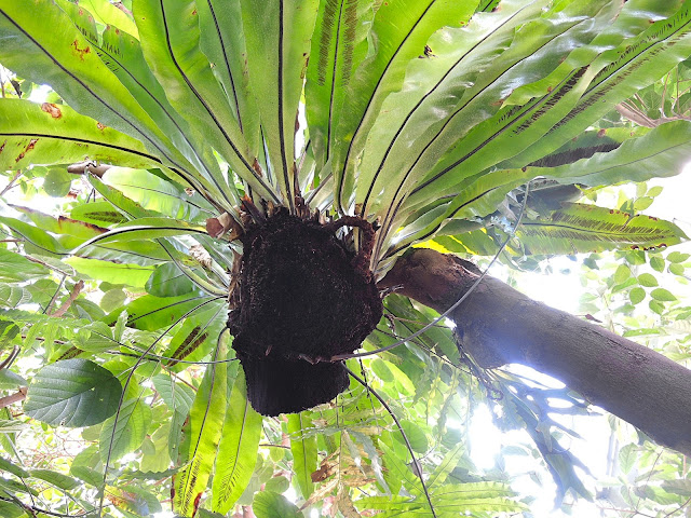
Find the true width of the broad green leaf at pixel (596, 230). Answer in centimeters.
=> 8.3
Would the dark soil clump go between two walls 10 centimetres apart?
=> No
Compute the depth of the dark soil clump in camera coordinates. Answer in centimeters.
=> 108.9
